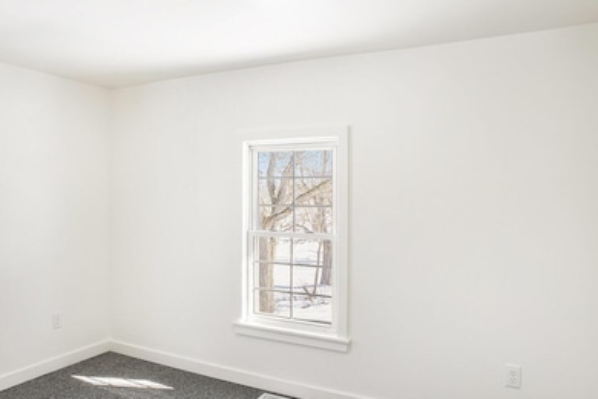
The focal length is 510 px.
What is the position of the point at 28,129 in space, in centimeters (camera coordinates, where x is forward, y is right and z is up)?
(367, -211, 55)

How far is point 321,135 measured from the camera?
12.0 feet

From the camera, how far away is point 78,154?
4.14m

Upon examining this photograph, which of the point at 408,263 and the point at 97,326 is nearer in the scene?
the point at 408,263

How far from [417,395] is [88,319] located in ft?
9.07

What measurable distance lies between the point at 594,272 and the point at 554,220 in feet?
1.10

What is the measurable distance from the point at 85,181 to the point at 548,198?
11.3 feet

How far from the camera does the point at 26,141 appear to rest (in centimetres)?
367

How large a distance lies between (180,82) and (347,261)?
2020 mm

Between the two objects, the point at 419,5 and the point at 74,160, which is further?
the point at 74,160

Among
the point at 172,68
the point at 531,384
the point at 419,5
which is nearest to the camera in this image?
the point at 419,5

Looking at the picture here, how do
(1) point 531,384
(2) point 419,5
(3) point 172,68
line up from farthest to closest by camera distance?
(3) point 172,68 → (1) point 531,384 → (2) point 419,5

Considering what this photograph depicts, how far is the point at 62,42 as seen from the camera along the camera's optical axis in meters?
3.01

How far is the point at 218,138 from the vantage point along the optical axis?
13.2 ft

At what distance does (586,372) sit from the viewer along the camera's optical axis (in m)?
3.06

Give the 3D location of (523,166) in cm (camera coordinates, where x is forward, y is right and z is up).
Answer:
(317, 129, 19)

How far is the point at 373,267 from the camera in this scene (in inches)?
139

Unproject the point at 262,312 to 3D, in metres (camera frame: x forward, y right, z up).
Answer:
(4.03, -0.30, -0.89)

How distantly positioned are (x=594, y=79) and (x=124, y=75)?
3169mm

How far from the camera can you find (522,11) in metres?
2.79

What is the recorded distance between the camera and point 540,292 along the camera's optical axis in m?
3.15

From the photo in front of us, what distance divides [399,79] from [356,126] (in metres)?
0.41

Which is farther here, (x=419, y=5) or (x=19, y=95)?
(x=19, y=95)
